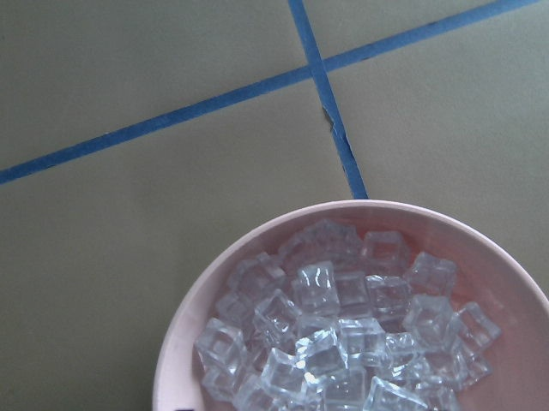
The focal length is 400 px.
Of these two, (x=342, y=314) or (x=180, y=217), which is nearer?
(x=342, y=314)

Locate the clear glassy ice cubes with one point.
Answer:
(343, 329)

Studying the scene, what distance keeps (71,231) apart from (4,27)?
0.168 metres

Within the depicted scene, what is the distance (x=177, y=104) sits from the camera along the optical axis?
296mm

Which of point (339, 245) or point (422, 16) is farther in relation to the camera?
point (422, 16)

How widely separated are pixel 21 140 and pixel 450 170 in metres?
0.320

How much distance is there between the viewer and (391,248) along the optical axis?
0.234 m

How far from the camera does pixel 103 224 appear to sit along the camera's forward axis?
0.296 meters

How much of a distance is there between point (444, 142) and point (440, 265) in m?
0.100

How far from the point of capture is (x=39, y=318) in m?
0.296

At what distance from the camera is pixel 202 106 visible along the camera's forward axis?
0.295 m

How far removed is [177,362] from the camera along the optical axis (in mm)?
207

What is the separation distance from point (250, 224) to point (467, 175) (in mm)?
160

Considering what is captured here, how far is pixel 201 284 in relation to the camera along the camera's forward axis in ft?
0.619

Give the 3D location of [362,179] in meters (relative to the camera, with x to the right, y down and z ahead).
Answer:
(0.063, -0.018, 0.288)

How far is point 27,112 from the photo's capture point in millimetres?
302

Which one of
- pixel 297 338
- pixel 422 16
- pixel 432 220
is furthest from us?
pixel 422 16

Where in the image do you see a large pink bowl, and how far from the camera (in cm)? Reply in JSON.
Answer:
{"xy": [184, 343], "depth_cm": 20.9}

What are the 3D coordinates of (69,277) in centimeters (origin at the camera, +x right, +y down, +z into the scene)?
(-15.4, 5.5, 29.6)
